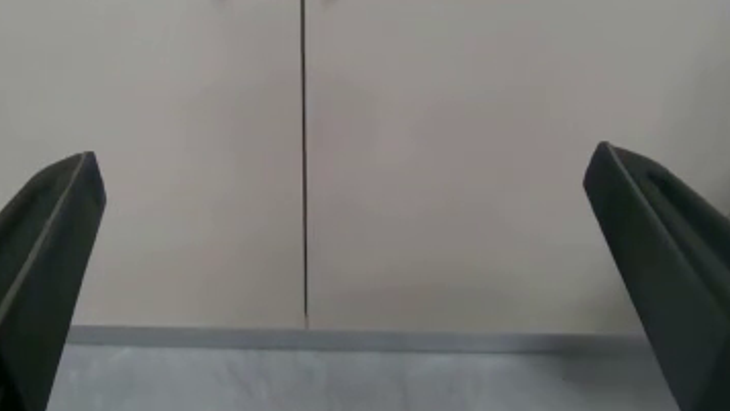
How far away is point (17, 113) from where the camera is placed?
0.526 m

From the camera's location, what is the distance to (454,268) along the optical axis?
69.6 centimetres

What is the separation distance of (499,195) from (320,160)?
173mm

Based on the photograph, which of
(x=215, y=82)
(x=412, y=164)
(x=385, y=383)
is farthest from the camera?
(x=385, y=383)

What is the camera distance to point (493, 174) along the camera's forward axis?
0.612m

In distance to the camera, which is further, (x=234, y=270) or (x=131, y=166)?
(x=234, y=270)

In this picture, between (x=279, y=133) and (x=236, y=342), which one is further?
(x=236, y=342)

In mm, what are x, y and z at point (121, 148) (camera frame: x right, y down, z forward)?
(-215, -50, 560)

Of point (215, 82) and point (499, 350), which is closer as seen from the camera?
point (215, 82)

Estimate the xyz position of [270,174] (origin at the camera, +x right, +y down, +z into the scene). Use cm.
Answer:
(-8.7, -2.8, 59.5)

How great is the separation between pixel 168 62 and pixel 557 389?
614mm

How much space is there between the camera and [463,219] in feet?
2.129

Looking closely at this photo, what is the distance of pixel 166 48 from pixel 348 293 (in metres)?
0.331

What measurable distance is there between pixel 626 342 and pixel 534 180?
13.80 inches

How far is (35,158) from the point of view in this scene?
0.558 m

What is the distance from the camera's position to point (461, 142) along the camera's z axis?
585mm

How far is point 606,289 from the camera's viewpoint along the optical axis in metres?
0.732

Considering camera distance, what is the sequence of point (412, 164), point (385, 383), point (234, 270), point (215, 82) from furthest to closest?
point (385, 383) → point (234, 270) → point (412, 164) → point (215, 82)

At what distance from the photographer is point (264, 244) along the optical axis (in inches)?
25.67

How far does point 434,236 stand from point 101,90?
33.9cm

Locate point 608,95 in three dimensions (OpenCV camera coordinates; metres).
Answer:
(0.198, -0.091, 0.564)

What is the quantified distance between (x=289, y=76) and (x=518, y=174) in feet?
0.753

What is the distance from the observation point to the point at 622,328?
0.777m
